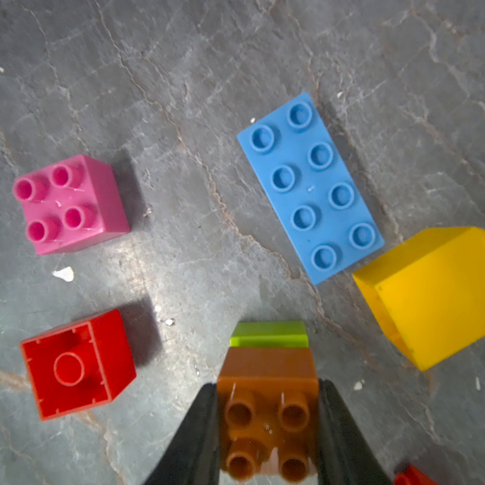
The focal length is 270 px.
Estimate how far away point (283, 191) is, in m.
0.102
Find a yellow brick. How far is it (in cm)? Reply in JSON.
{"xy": [439, 292], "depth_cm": 9.2}
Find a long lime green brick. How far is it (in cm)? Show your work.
Pixel: (253, 334)
Edges: (232, 333), (307, 334)
Apparent span = √((307 − 232)² + (334 − 333)²) = 75 px
Physical span ≈ 3.1 cm
Distance = focal length × physical span / apparent span = 270 × 3.1 / 75 = 11.2 cm
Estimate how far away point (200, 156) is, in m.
0.127
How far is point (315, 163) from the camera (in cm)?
10.5
